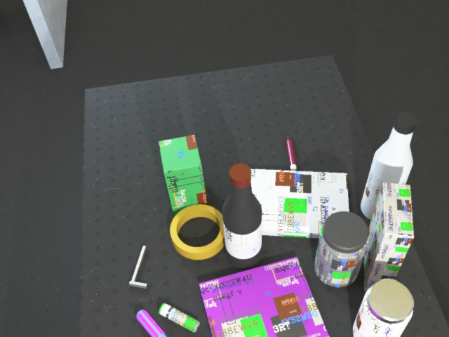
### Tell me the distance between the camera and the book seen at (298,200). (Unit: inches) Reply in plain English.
About 37.1 in from the camera.

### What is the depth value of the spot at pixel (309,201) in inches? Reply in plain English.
It's 37.0 in away.

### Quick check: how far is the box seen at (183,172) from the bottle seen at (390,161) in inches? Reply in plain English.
About 12.9 in apart.

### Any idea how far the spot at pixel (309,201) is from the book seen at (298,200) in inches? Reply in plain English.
Roughly 0.8 in in a straight line.

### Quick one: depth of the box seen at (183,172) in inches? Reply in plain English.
34.0 in or so.

